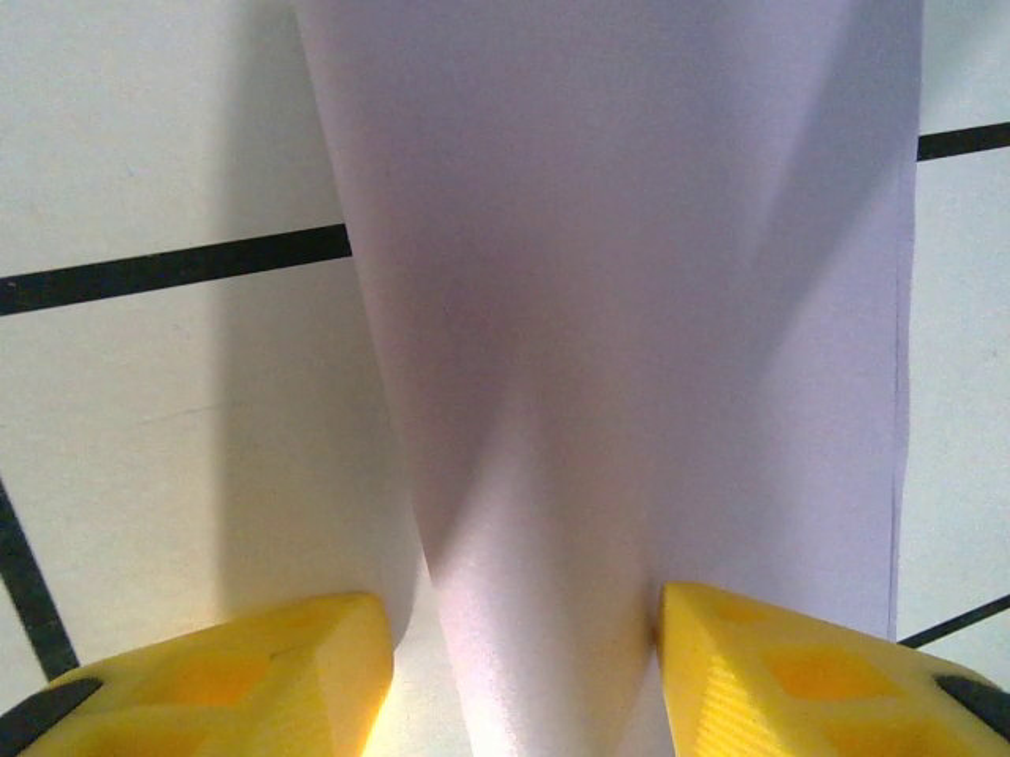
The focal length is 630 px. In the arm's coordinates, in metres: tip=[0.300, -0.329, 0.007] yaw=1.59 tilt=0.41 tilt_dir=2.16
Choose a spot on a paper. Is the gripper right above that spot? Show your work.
Paper: pixel (632, 237)
Going straight down, the gripper lands at: (511, 609)
Gap right in the picture ≈ 0.016 m
Gap up in the picture ≈ 0.055 m
Picture right, in the arm's axes = (cos(yaw), sin(yaw)) = (cos(1.59), sin(1.59)) = (-0.019, 1.000)
Picture up, in the arm's axes = (-sin(yaw), cos(yaw)) = (-1.000, -0.019)
Move = gap right × picture right + gap up × picture up = 0.016 × (-0.019, 1.000) + 0.055 × (-1.000, -0.019) = (-0.055, 0.015) m
New position = tip + move = (0.300, -0.329) + (-0.055, 0.015) = (0.245, -0.314) m
Distance to move = √((-0.055)² + 0.015²) = 0.057 m
Lined up (within 0.02 m)? 0.057 ≥ 0.02, so no
